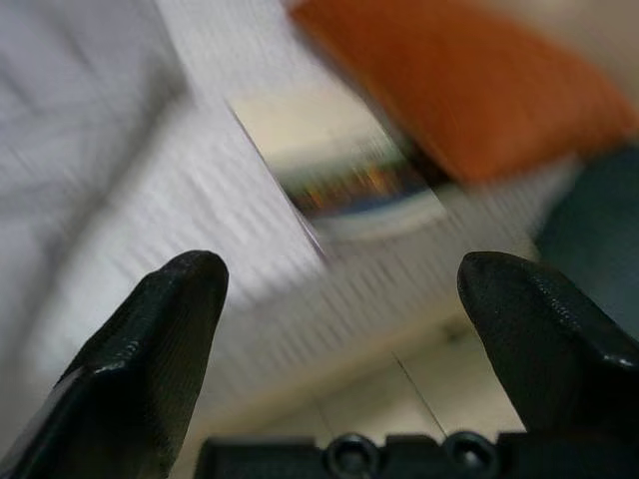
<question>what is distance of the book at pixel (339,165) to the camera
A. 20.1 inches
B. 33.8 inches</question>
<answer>A</answer>
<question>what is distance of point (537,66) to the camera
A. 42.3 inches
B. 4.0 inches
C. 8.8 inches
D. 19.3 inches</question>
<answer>D</answer>
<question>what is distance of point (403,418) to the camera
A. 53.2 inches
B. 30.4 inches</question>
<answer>B</answer>
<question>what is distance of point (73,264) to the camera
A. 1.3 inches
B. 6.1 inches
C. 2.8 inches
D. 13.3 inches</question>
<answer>D</answer>
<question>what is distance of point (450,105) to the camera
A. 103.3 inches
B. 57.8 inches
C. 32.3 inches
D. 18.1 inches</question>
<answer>D</answer>
